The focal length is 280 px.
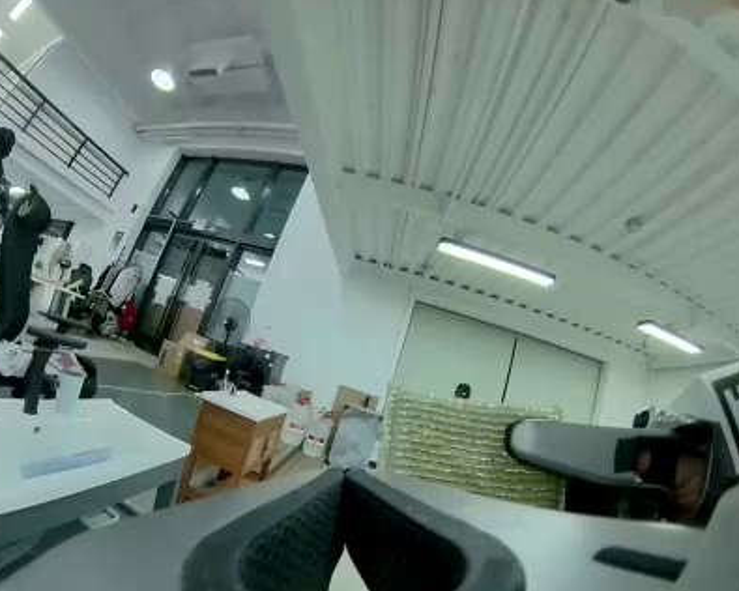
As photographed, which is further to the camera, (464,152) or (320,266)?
(320,266)

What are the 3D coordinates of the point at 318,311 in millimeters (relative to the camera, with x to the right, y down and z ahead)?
(-758, 232, 4212)

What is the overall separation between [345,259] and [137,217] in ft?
14.447

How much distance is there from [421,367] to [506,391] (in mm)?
1435

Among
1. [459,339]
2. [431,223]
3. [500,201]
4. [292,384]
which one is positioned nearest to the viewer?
[500,201]

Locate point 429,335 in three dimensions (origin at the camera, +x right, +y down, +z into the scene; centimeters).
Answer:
(93.4, 61.0, 433.8)

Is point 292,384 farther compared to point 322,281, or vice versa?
point 322,281

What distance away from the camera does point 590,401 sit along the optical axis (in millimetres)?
4121

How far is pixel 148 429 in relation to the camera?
0.699 meters

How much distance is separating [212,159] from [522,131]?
19.944ft

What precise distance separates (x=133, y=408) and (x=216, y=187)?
4.791 metres

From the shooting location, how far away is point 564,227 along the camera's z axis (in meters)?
2.381

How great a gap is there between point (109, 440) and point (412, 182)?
8.849 feet

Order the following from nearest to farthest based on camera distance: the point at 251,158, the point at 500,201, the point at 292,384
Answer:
the point at 500,201, the point at 292,384, the point at 251,158

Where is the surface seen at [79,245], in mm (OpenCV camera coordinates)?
(-5456, -1166, 3840)

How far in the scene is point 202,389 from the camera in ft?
10.573

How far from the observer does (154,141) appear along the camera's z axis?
201.55 inches

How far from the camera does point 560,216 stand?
227.1 centimetres

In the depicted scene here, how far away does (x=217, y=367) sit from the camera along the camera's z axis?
350.2 centimetres

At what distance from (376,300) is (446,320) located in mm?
1145

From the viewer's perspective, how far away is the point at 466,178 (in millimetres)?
2271

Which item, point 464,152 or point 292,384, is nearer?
point 464,152

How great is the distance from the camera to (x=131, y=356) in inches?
130.41
